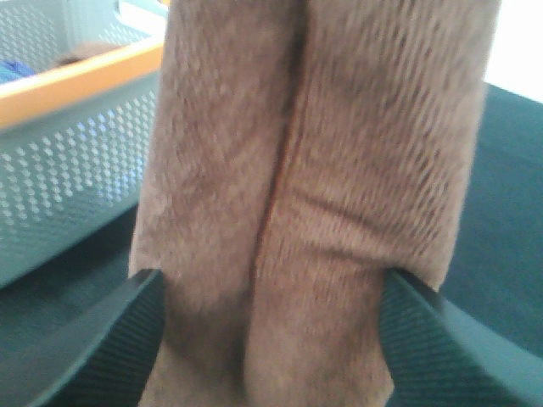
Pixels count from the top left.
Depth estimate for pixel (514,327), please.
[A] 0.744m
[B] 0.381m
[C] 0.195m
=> B
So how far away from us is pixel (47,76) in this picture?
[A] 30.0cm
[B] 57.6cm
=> A
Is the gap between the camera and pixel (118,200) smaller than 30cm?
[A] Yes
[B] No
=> B
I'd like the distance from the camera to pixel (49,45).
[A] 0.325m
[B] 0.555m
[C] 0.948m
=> B
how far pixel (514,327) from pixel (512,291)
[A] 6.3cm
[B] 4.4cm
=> B
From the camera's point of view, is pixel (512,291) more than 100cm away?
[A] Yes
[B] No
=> B
